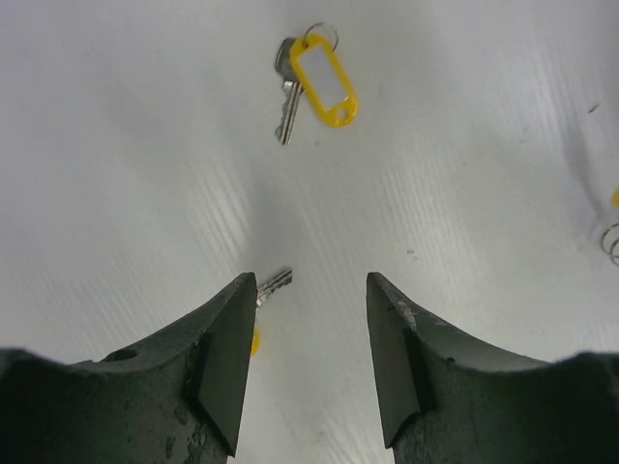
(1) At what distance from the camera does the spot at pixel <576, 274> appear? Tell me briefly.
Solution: Approximately 22.8 cm.
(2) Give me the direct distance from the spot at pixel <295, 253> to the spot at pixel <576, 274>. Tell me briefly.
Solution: 17.2 cm
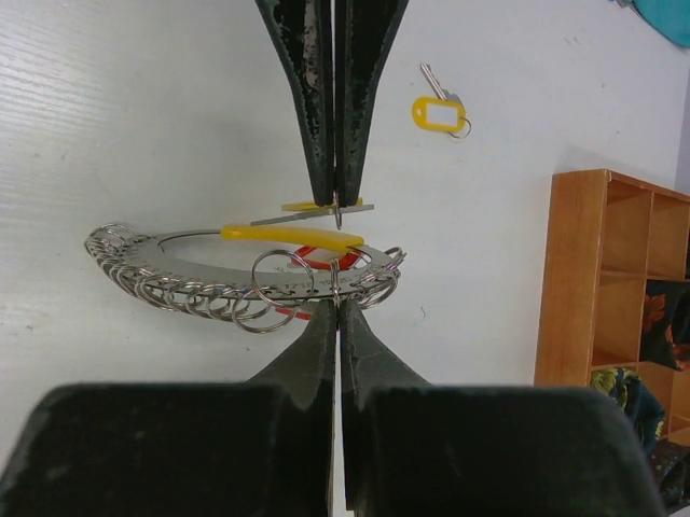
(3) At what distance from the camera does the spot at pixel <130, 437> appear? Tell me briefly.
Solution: Approximately 3.1 cm.
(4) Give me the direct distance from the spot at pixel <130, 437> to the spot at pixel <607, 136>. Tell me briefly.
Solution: 51.5 cm
